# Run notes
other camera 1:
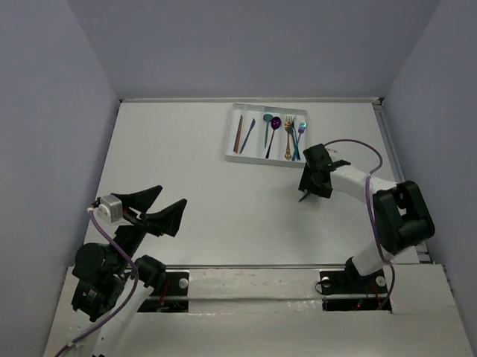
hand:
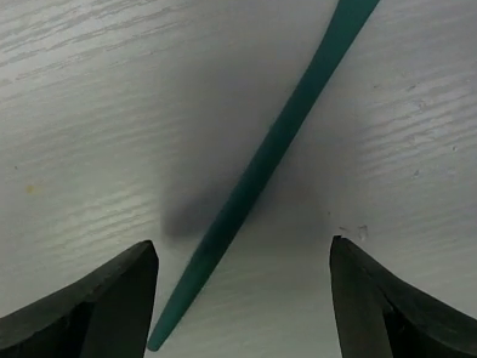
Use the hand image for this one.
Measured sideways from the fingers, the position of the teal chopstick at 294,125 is 1.6 cm right.
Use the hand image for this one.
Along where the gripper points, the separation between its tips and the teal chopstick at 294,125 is 2.6 cm.
